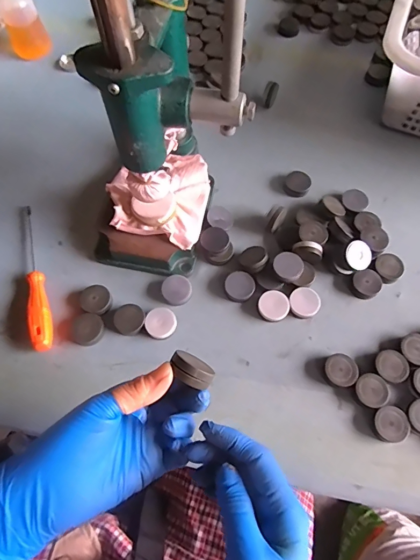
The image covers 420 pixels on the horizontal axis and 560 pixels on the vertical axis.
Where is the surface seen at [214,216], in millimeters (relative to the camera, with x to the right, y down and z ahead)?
(5, -75, 456)

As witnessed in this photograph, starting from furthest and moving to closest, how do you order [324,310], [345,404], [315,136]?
[315,136], [324,310], [345,404]

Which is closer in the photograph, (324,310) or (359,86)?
(324,310)

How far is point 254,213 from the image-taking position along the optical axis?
0.484 metres

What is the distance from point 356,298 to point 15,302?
0.385 m

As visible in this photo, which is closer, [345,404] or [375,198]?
[345,404]

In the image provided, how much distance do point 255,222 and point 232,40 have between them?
23.1 centimetres

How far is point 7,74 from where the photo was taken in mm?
587

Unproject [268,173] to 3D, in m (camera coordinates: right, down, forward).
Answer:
(0.078, -0.142, 0.509)

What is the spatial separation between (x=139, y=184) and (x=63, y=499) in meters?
0.274

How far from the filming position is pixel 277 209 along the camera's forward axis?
444mm

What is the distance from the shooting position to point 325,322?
1.385ft

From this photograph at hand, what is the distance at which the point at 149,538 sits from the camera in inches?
15.18

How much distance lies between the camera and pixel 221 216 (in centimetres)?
45.8

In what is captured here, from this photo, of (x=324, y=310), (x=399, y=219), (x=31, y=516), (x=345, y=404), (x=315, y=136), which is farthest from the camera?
(x=315, y=136)

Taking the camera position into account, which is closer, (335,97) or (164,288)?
(164,288)

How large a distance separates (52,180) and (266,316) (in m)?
0.330

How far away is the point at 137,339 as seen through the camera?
41.5cm

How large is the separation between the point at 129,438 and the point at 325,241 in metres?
0.296

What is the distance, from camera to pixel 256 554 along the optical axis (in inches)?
8.66

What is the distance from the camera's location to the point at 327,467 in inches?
14.19

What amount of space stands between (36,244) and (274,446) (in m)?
0.350

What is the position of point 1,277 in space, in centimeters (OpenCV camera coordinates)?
(-24.1, -0.3, 44.1)
